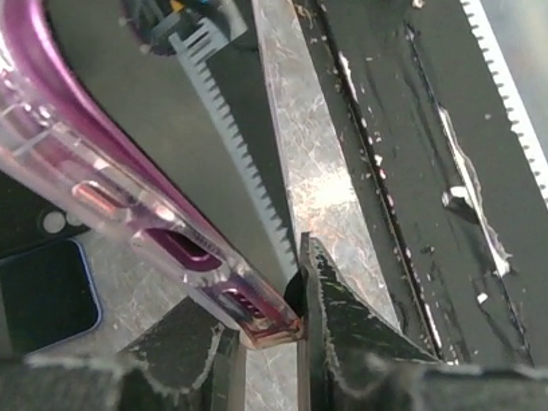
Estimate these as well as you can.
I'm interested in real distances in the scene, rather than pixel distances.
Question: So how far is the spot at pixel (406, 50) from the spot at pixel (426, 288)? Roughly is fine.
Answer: about 19 centimetres

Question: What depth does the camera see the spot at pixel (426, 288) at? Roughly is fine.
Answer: about 43 centimetres

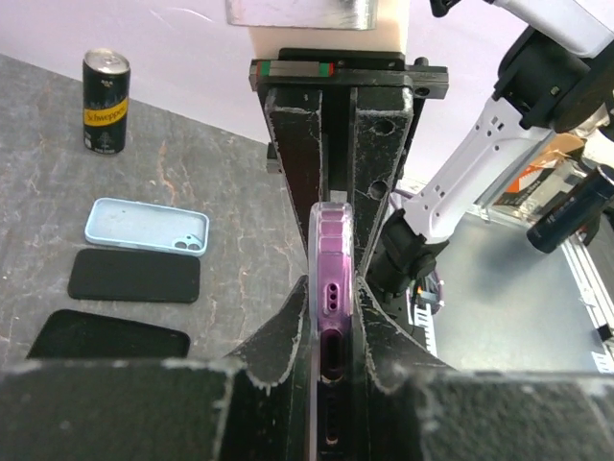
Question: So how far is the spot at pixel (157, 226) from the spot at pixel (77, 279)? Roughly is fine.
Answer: about 13 centimetres

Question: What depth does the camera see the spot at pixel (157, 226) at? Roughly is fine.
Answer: about 60 centimetres

